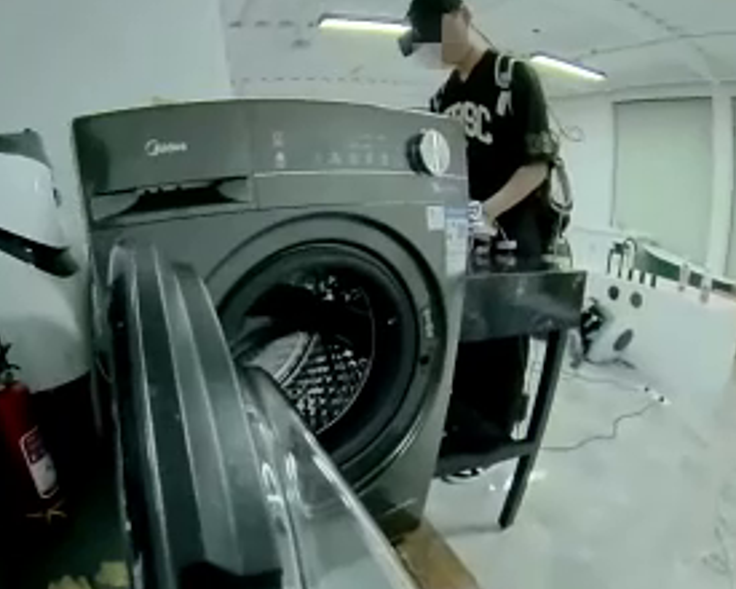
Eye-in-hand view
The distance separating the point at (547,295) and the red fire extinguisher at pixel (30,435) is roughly 126.1 centimetres.
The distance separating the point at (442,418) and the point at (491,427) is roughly 60.7 centimetres.
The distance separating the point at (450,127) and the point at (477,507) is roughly 126.1 centimetres.
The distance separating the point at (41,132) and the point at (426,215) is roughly 149.3 centimetres.
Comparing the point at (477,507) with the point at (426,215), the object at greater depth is the point at (477,507).
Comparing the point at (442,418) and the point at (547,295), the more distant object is the point at (547,295).
